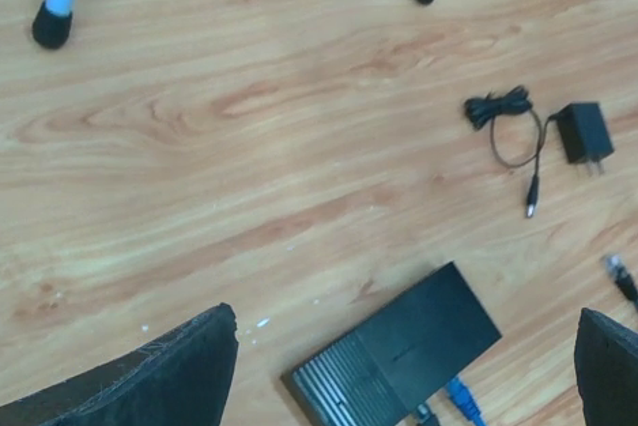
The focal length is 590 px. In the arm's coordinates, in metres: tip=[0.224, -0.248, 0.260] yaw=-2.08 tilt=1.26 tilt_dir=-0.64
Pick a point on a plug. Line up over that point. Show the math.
Plug: at (580, 124)
Going straight down, the gripper lands at: (254, 404)
Gap right in the picture ≈ 0.246 m
Gap up in the picture ≈ 0.241 m
Picture right, in the arm's axes = (cos(yaw), sin(yaw)) = (cos(-2.08), sin(-2.08)) = (-0.487, -0.873)
Picture up, in the arm's axes = (-sin(yaw), cos(yaw)) = (0.873, -0.487)
Move = gap right × picture right + gap up × picture up = 0.246 × (-0.487, -0.873) + 0.241 × (0.873, -0.487) = (0.091, -0.332) m
Target = tip + move = (0.224, -0.248) + (0.091, -0.332) = (0.315, -0.580) m
Length of the move = √(0.091² + (-0.332)²) = 0.344 m
Lined up to begin with (within 0.02 m)? 0.344 ≥ 0.02, so no
